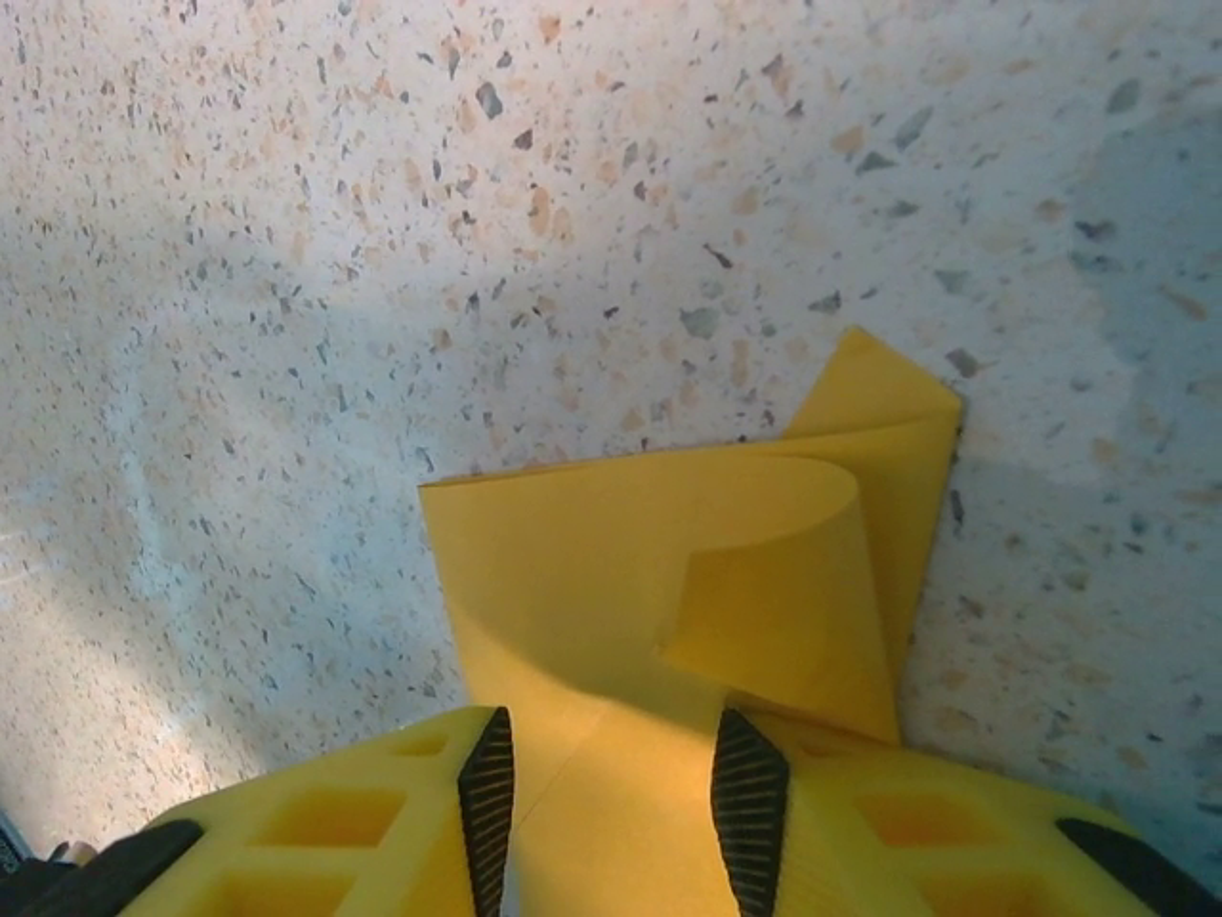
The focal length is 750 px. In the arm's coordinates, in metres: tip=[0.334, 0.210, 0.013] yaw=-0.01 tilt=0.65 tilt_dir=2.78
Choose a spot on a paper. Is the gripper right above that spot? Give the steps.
Paper: at (638, 591)
Going straight down, the gripper lands at: (652, 720)
Error right in the picture ≈ -0.002 m
Error up in the picture ≈ 0.018 m
Picture right, in the arm's axes = (cos(yaw), sin(yaw)) = (cos(-0.01), sin(-0.01)) = (1.000, -0.010)
Picture up, in the arm's axes = (-sin(yaw), cos(yaw)) = (0.010, 1.000)
Move = error right · picture right + error up · picture up = -0.002 · (1.000, -0.010) + 0.018 · (0.010, 1.000) = (-0.002, 0.018) m
Goal = tip + move = (0.334, 0.210) + (-0.002, 0.018) = (0.332, 0.228) m
Length of the move = √((-0.002)² + 0.018²) = 0.018 m
Lined up (within 0.02 m)? 0.018 < 0.02, so yes
